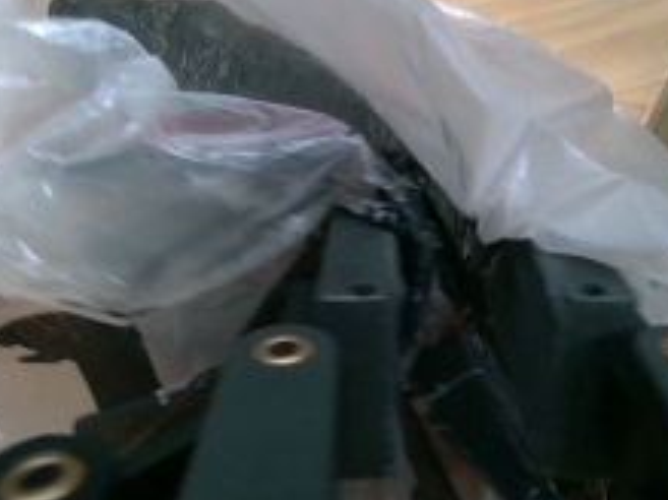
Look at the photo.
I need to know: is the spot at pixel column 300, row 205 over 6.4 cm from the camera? yes
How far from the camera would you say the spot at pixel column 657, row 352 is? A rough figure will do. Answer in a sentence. Its depth is about 7 cm.
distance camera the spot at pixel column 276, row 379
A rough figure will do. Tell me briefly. Roughly 7 cm from the viewpoint.
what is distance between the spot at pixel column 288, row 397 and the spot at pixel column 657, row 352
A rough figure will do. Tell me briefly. Roughly 4 cm in a straight line.
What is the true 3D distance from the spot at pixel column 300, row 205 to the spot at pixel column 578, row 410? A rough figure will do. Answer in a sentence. They're about 6 cm apart.
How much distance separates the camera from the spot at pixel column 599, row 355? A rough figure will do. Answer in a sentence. The spot at pixel column 599, row 355 sits about 8 cm away.
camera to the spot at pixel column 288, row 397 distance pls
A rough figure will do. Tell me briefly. Approximately 6 cm.
